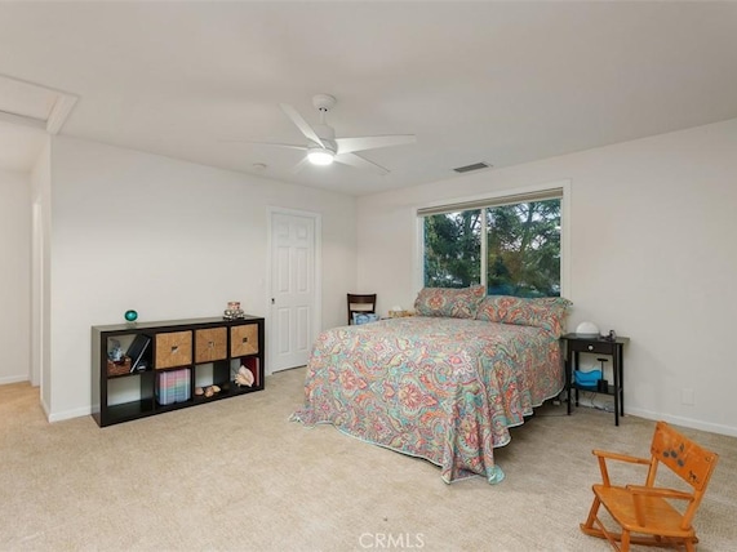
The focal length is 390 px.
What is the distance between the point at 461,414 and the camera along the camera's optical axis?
2465 mm

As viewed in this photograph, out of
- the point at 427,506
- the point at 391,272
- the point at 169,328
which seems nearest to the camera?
the point at 427,506

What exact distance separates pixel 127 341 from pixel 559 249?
4449mm

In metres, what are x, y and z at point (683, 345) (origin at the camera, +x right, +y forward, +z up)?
(2.66, 3.41, -0.59)

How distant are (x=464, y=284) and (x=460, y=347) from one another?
248 centimetres

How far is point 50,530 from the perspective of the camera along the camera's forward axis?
187 centimetres

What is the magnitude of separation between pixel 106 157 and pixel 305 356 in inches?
129

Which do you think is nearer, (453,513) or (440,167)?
(453,513)

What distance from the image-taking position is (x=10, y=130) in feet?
10.5

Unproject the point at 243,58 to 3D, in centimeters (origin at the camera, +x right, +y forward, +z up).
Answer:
(-72, 221, 124)

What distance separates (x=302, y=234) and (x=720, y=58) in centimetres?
428

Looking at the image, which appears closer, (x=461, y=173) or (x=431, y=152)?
(x=431, y=152)

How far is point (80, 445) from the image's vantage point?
9.24ft

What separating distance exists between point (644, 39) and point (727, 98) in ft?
4.22

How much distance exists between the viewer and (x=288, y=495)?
7.27 ft

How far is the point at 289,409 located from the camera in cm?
366

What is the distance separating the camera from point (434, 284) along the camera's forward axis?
5.29 metres

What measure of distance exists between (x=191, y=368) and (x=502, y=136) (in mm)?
3618

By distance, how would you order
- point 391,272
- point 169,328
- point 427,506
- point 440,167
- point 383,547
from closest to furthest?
point 383,547 < point 427,506 < point 169,328 < point 440,167 < point 391,272

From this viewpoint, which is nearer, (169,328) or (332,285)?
(169,328)

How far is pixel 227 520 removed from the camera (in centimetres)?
199

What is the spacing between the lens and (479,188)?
4718 millimetres

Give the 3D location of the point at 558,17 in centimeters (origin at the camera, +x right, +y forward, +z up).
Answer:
(91, 191, 124)
